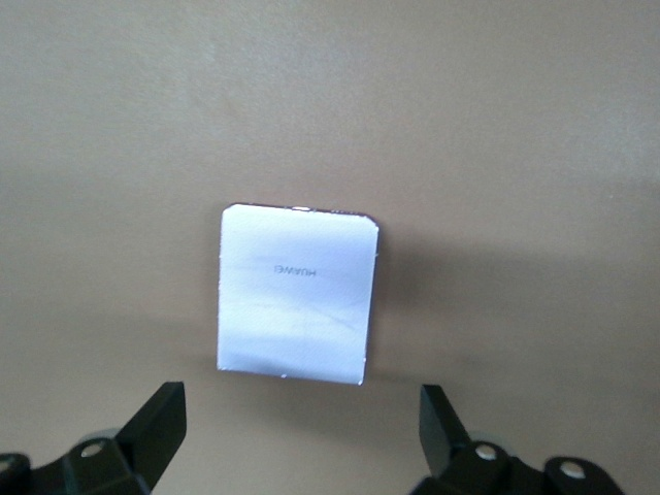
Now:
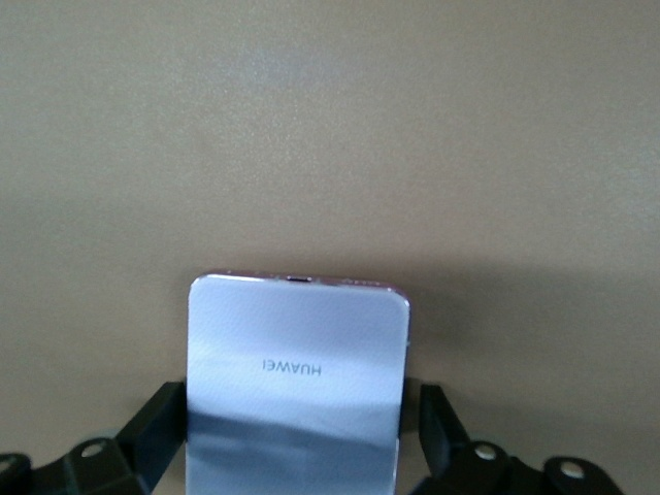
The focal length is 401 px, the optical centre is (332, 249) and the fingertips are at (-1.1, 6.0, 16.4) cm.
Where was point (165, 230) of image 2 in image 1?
[201, 173]
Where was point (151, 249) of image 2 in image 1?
[190, 187]
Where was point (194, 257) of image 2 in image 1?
[223, 194]
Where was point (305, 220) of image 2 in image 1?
[305, 167]
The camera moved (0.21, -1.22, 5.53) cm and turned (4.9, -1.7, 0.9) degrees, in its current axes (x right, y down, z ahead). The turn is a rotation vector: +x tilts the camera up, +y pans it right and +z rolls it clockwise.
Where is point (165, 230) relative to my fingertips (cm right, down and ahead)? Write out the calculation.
Same point in image 1: (201, 173)
Lens distortion: small
Corrected for the turn = (201, 173) rotated by (-4.9, 1.7, -0.9) degrees = (215, 210)
Parallax in x = 215 − 165 = 50 px
Pixels from centre = 215 − 332 = -117 px
Depth = (focal length × move right − pixels from centre × move ahead) ÷ parallax = (401 × 0.21 − (-117) × 5.53) ÷ 50 = (84.21 − (-647.01)) ÷ 50 = 731.22 ÷ 50 = 14.6 cm
Right of the camera = (x − centre x) × depth ÷ focal length = (165 − 332) × 14.6 ÷ 401 = -6.1 cm
Down from the camera = (y − centre y) × depth ÷ focal length = (230 − 249) × 14.6 ÷ 401 = -0.7 cm
From the fingertips = (right, down, depth) − fingertips = (-6.1, -0.7, 14.6) − (-1.1, 6.0, 16.4) = (-5.0, -6.7, -1.8) cm
Between the fingers? no
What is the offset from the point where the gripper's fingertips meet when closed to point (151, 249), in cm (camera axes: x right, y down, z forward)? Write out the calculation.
Same point in image 1: (190, 187)
Lens distortion: small
Corrected for the turn = (190, 187) rotated by (-4.9, 1.7, -0.9) degrees = (204, 224)
Parallax in x = 204 − 151 = 53 px
Pixels from centre = 204 − 332 = -128 px
Depth = (focal length × move right − pixels from centre × move ahead) ÷ parallax = (401 × 0.21 − (-128) × 5.53) ÷ 53 = (84.21 − (-707.84)) ÷ 53 = 792.05 ÷ 53 = 14.9 cm
Right of the camera = (x − centre x) × depth ÷ focal length = (151 − 332) × 14.9 ÷ 401 = -6.7 cm
Down from the camera = (y − centre y) × depth ÷ focal length = (249 − 249) × 14.9 ÷ 401 = 0.0 cm
From the fingertips = (right, down, depth) − fingertips = (-6.7, 0.0, 14.9) − (-1.1, 6.0, 16.4) = (-5.6, -6.0, -1.5) cm
Between the fingers? no
